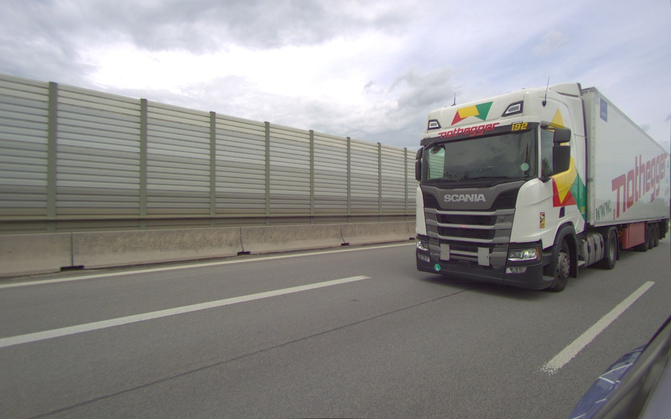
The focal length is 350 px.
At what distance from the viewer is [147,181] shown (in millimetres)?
9834

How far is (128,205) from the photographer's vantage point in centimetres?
956

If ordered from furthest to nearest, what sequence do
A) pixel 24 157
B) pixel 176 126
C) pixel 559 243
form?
pixel 176 126 → pixel 24 157 → pixel 559 243

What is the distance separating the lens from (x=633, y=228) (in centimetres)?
1020

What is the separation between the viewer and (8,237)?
6999mm

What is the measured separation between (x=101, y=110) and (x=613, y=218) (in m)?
13.1

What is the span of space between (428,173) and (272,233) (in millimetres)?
5386

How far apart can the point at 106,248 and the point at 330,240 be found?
22.0ft

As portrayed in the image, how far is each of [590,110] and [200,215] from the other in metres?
10.4

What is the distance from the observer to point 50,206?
846 centimetres

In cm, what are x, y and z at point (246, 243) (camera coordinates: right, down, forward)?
(-250, 109, 1026)

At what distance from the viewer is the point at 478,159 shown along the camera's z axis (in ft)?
25.6

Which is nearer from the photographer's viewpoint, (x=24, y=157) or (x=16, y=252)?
(x=16, y=252)

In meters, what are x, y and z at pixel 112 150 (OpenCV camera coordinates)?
(-5.89, -1.43, 9.36)

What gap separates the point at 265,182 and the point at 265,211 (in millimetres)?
989

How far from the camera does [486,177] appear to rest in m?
6.34

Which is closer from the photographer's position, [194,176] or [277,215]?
[194,176]

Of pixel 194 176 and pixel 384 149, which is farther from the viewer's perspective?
pixel 384 149

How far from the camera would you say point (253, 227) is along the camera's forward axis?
34.6 feet

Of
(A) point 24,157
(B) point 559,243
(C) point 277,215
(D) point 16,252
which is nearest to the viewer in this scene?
(B) point 559,243

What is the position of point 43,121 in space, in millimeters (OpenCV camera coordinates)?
(-6974, -1963, 8422)

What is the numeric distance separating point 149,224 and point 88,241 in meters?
2.08

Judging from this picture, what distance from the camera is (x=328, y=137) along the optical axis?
14.4 meters
